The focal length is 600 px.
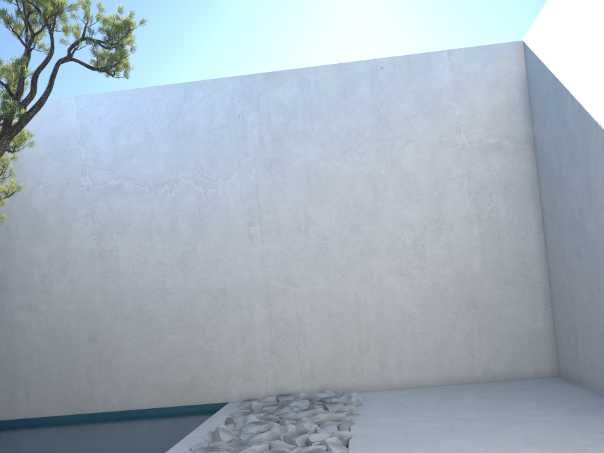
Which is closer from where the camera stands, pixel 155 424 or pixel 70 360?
pixel 155 424

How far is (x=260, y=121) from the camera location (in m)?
5.20

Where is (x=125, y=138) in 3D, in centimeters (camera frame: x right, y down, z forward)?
(-153, -75, 531)

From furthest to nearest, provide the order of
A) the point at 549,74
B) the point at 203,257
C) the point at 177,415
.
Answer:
the point at 203,257, the point at 177,415, the point at 549,74

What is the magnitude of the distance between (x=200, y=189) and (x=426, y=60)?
2.18 metres

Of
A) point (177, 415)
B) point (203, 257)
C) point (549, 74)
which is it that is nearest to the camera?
point (549, 74)

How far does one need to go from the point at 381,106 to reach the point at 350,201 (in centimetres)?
83

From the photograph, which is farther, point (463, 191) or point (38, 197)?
point (38, 197)

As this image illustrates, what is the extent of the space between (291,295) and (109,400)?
5.93 ft

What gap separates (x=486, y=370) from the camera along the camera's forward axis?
4770mm

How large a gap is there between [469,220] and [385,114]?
44.3 inches

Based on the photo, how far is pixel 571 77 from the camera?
4.02 meters

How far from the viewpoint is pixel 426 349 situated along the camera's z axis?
484 centimetres

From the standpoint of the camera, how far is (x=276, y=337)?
4.98 meters

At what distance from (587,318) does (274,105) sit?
9.75 feet

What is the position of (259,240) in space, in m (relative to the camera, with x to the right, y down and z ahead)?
(-0.36, 0.12, 5.09)

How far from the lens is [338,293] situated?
196 inches

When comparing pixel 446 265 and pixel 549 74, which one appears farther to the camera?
pixel 446 265

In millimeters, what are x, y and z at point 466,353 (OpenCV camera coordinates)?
(1340, 1033, 4801)

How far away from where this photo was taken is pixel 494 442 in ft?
9.48

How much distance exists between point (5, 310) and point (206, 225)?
193 centimetres

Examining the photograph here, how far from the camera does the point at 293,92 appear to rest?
5202 mm

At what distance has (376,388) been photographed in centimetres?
484
